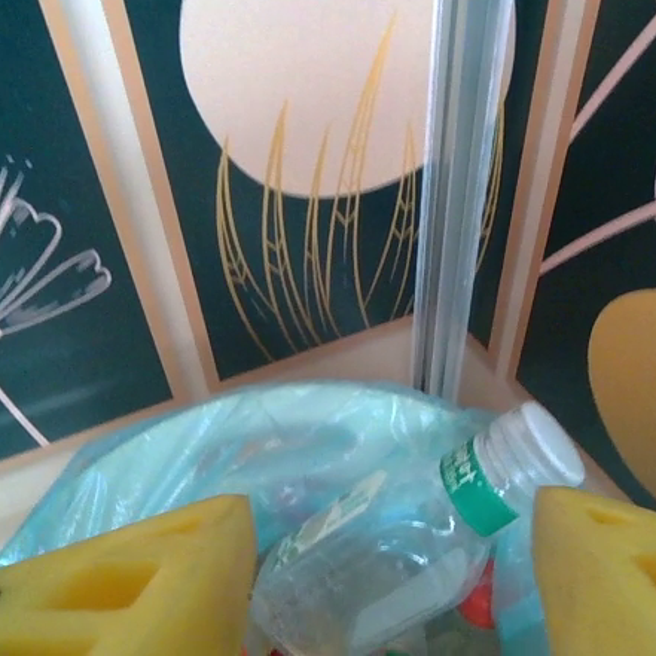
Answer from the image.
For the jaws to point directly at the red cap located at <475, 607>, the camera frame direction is down.
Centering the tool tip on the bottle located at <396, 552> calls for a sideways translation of six millimetres right.
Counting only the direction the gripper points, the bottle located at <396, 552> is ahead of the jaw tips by one hundred fourteen millimetres.
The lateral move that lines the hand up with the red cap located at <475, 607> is forty millimetres right.
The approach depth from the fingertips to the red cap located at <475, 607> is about one hundred one millimetres.
